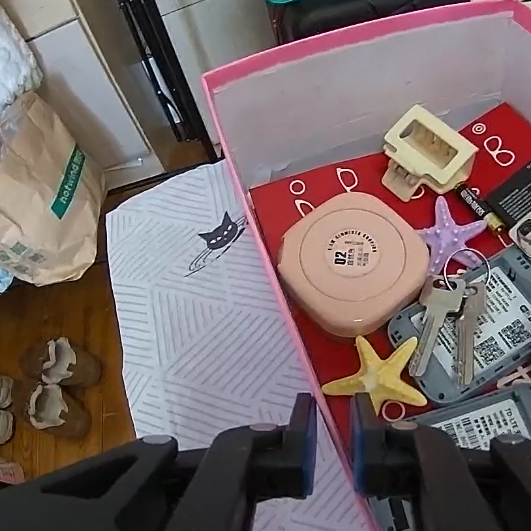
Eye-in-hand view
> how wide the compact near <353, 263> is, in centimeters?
That'd be about 7.3 cm.
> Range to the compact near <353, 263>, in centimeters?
The camera is 25.5 cm from the compact near <353, 263>.
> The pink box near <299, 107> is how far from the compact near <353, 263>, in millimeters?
Around 101 mm.
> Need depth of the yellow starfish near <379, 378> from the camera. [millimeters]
239 mm.
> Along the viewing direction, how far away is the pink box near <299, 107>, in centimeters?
The camera is 27.5 cm from the pink box near <299, 107>.
